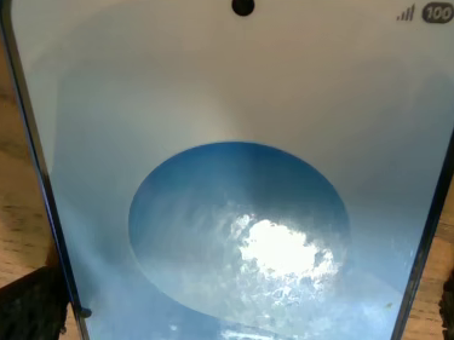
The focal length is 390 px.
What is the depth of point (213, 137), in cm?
7.0
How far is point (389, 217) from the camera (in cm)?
7.7
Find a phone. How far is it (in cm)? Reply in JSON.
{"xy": [248, 94], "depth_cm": 6.6}
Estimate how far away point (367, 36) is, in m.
0.06
